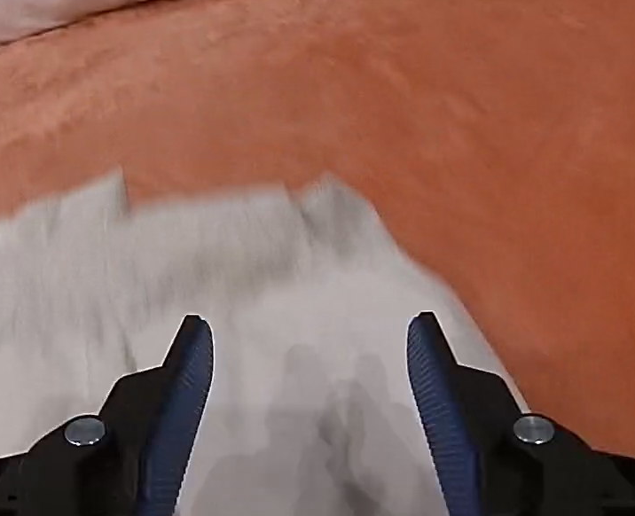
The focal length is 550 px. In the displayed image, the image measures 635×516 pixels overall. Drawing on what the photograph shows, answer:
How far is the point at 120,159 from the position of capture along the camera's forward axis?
455 millimetres

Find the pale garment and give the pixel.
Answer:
(96, 318)

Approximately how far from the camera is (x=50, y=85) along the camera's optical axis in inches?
24.09

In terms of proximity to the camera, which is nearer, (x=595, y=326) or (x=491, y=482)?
(x=491, y=482)

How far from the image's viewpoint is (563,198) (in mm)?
334

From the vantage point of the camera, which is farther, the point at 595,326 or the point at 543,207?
the point at 543,207

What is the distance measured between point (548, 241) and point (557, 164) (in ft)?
0.255

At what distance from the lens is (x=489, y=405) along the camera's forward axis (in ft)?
0.297

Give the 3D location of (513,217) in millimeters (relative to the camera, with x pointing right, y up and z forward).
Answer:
(124, 23, 330)

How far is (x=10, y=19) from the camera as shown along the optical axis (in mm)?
762

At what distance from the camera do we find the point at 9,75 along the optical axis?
673 mm

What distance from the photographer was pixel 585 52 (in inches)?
18.24

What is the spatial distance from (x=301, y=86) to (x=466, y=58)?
0.160 m

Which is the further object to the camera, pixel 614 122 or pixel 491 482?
pixel 614 122

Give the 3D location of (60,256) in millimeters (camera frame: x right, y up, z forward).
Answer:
(-153, -3, 302)

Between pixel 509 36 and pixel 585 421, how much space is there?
1.360ft

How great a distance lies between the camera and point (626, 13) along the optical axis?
51.5 centimetres

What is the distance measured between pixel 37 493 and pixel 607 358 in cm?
26.2
